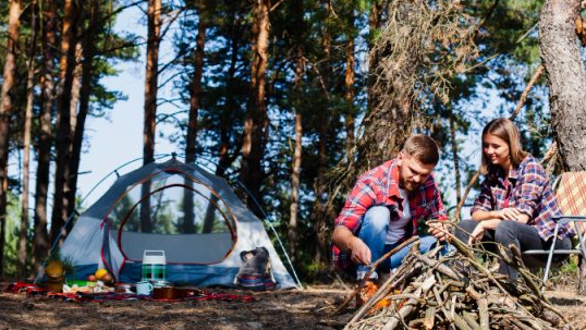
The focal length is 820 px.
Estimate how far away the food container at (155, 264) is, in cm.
736.3
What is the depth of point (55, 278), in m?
6.29
